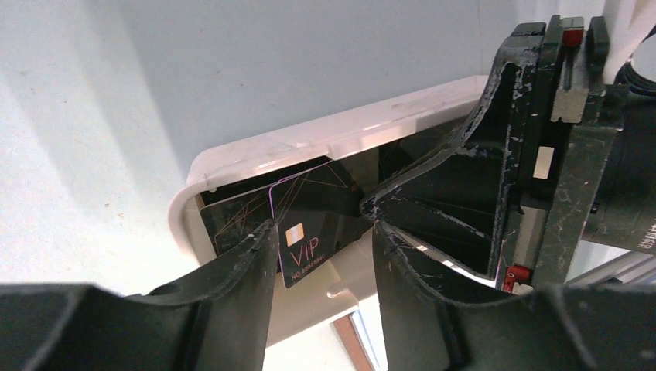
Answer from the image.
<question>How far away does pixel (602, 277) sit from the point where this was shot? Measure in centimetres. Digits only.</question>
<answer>42.6</answer>
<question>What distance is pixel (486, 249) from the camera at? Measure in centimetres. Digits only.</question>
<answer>15.3</answer>
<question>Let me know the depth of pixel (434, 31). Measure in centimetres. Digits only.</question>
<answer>20.6</answer>
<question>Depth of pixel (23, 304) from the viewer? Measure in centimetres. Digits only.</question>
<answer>3.3</answer>
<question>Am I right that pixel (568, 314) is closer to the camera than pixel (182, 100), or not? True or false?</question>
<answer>True.</answer>
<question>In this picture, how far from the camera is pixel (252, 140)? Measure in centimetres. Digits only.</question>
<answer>17.8</answer>
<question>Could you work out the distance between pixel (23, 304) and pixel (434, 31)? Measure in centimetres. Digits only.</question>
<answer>22.5</answer>
